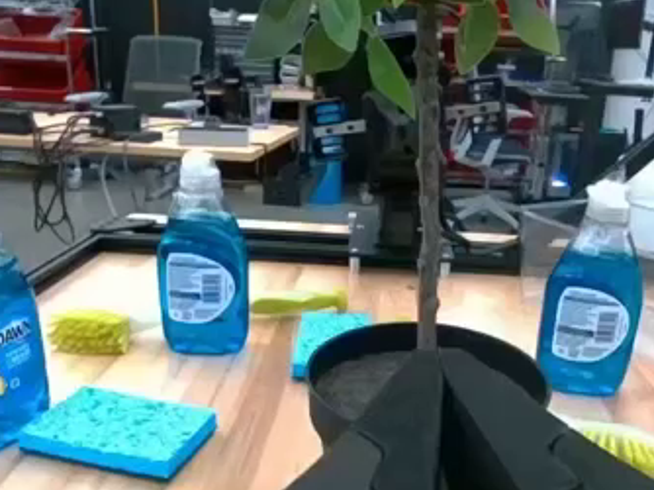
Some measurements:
Operator: If the gripper and the sponge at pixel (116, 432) were listed in the camera's left-to-right order, would the sponge come first?
Robot: yes
Operator: If you packed items into a bag while scanning the picture left to right, would the sponge go in after the blue bottle at pixel (590, 308)?
Robot: no
Operator: Which half, bottom or top, does the blue bottle at pixel (590, 308) occupy after the frame is given a three-quarter turn anticlockwise?
Robot: bottom
Operator: After a quarter turn clockwise of the image, which of the sponge or the blue bottle at pixel (590, 308) lies closer to the right edge?
Robot: the blue bottle
Operator: If you scatter-plot the objects' pixel coordinates on matplotlib's default y-up axes without inverting them, which of the sponge or the blue bottle at pixel (590, 308) is plotted lower?
Robot: the blue bottle
